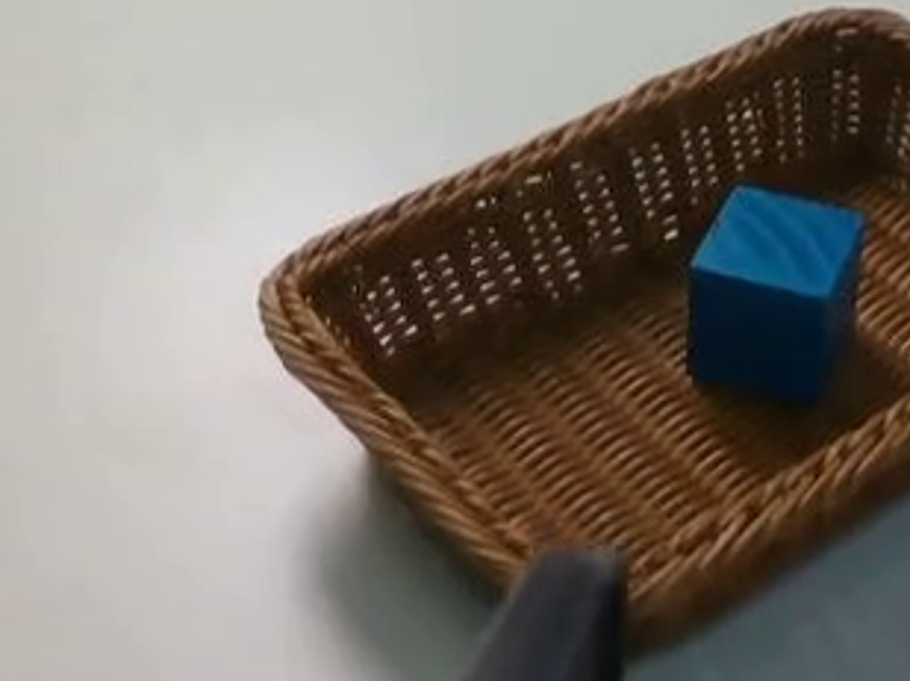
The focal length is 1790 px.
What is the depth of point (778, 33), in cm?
71.8
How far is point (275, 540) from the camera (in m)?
0.588
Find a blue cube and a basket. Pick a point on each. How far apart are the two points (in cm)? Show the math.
Blue cube: at (778, 260), depth: about 60.8 cm
Basket: at (484, 322), depth: about 65.3 cm
Difference in the image plane: about 10.8 cm
Depth difference = 65.3 - 60.8 = 4.5 cm
Distance = sqrt(difference in the image plane^2 + depth difference^2) = sqrt(10.8^2 + 4.5^2) = 11.7 cm
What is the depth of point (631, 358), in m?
0.648
